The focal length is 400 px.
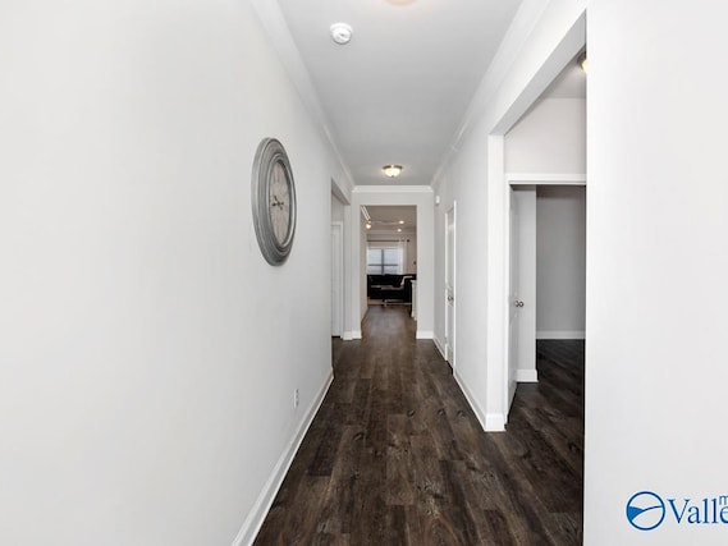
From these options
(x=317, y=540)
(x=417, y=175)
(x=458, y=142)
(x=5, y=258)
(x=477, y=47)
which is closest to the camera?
(x=5, y=258)

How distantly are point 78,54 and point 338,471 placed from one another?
2.33 meters

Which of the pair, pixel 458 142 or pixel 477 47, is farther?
pixel 458 142

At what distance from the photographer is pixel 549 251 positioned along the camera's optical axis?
638 centimetres

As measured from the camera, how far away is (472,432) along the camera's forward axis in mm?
2974

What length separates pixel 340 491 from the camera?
7.26ft

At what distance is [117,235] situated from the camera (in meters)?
0.95

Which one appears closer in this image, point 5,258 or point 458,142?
point 5,258

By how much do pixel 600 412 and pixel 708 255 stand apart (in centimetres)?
70

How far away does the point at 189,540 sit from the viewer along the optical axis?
4.23 ft

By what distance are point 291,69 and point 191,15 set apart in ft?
4.08

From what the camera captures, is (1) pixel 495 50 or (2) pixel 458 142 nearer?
(1) pixel 495 50

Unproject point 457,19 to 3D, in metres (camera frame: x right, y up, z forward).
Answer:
(0.49, 1.32, 2.08)

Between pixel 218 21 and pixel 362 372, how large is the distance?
376 centimetres

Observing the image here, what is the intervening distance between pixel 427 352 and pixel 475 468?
3.18 meters

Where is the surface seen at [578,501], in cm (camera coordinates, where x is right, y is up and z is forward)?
(114, -121, 211)

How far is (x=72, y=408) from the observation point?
32.1 inches

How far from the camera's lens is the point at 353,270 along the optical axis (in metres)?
6.73

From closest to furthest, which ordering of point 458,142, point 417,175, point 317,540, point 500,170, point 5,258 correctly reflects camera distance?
1. point 5,258
2. point 317,540
3. point 500,170
4. point 458,142
5. point 417,175

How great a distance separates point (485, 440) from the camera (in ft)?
9.36

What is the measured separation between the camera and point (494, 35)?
7.29 feet

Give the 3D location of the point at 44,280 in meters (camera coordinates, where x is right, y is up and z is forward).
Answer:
(-0.59, -0.01, 0.75)

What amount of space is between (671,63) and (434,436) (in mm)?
2580
